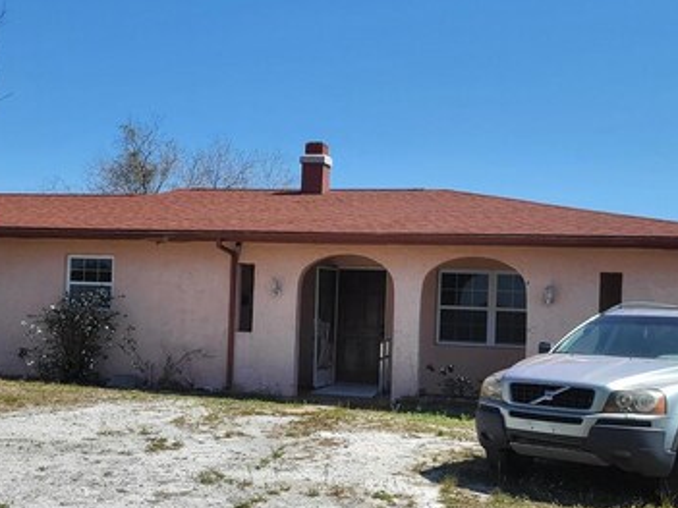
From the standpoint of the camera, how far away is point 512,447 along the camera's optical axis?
733 centimetres

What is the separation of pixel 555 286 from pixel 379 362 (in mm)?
4256

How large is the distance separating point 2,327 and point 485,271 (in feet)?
30.5

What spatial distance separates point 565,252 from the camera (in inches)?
545

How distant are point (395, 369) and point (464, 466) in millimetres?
5992

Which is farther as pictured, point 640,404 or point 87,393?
point 87,393

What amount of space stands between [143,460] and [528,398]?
3728mm

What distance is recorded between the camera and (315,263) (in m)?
15.2

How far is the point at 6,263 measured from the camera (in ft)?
54.1

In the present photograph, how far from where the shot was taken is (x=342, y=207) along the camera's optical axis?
1704cm

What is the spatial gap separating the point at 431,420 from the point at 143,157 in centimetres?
3373

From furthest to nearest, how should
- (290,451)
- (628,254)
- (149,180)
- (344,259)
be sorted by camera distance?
1. (149,180)
2. (344,259)
3. (628,254)
4. (290,451)

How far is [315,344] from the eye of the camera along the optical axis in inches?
636

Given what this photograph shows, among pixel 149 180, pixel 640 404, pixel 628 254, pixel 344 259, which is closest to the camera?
pixel 640 404

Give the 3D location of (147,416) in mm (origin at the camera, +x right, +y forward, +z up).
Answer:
(-2554, 11296, -2173)

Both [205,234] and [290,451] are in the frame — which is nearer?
[290,451]

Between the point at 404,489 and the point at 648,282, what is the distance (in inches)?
303

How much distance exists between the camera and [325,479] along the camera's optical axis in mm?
7544

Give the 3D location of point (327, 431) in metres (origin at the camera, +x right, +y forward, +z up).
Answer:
(-0.14, 10.41, -2.20)

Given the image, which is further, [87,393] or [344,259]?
[344,259]

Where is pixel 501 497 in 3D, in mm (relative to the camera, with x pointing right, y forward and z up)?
(1355, 6992, -2032)

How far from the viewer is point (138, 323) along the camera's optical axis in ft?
51.6

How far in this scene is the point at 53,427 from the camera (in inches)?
396
